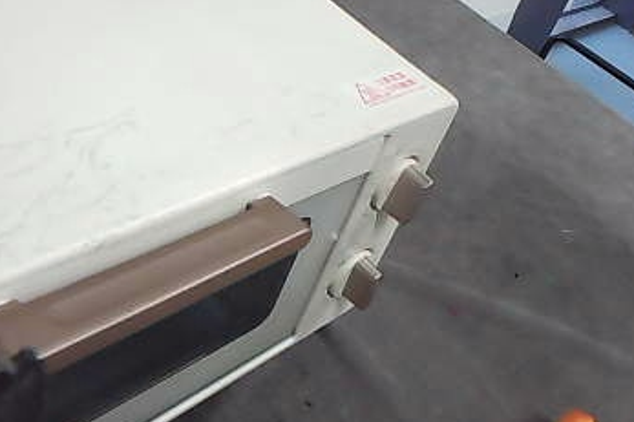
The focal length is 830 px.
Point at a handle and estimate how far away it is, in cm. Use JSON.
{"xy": [77, 320], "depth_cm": 27.4}
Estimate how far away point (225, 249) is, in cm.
32.4
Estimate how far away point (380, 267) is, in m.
0.647
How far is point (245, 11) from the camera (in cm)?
44.8
